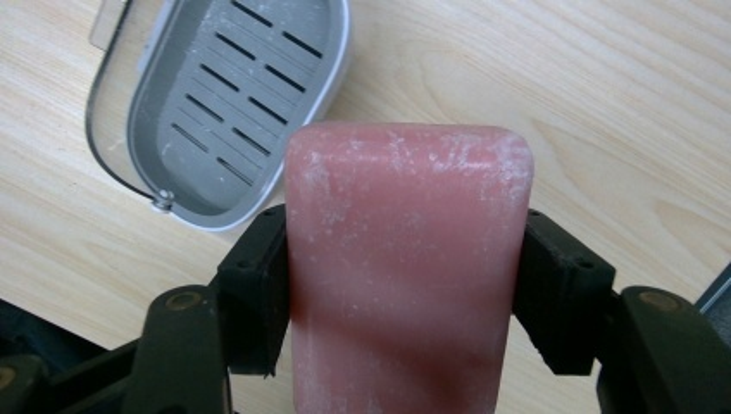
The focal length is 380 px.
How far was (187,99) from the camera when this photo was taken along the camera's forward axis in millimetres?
184

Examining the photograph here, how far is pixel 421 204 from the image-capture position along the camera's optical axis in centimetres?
7.5

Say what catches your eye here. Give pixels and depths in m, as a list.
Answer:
- wooden table (559, 78): 0.199 m
- grey slotted soap dish (233, 95): 0.178 m

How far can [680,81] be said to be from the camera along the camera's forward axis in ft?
0.644

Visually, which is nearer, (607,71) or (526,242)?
(526,242)

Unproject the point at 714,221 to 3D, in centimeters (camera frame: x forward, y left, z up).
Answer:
(21.1, -19.9, -0.8)

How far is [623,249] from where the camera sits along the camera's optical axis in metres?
0.217

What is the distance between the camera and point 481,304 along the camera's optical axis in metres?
0.080

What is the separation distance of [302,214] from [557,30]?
18.8cm

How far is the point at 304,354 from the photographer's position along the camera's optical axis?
3.39 inches

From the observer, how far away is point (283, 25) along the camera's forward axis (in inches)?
6.52

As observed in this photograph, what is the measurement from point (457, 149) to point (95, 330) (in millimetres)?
279

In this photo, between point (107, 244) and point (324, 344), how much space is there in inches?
8.38

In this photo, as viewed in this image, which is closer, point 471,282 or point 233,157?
point 471,282

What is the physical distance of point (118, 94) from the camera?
21.1 cm

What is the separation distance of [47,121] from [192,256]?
113 millimetres

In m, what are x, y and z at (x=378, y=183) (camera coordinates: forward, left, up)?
(0.074, -0.003, 0.005)

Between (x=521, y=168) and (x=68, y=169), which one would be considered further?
(x=68, y=169)
